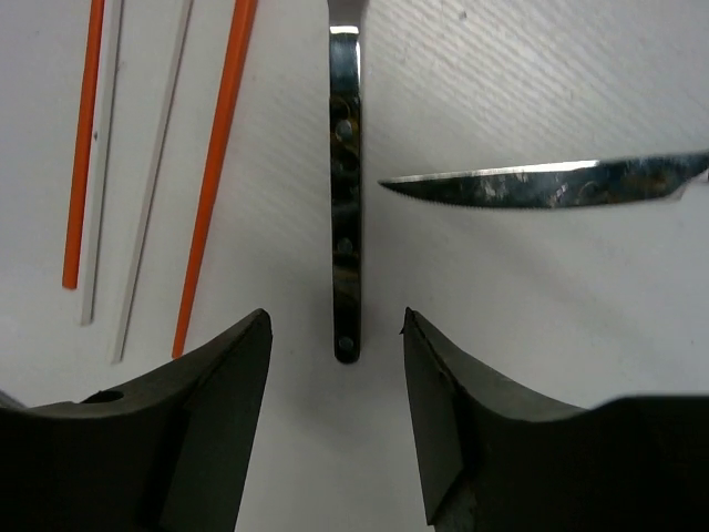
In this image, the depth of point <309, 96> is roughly 17.2 centimeters.
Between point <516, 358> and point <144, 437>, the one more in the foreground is point <144, 437>.
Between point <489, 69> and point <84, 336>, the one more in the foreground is point <489, 69>.
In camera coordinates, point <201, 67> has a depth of 17.5 centimeters.
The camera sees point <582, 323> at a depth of 18.6 centimeters.
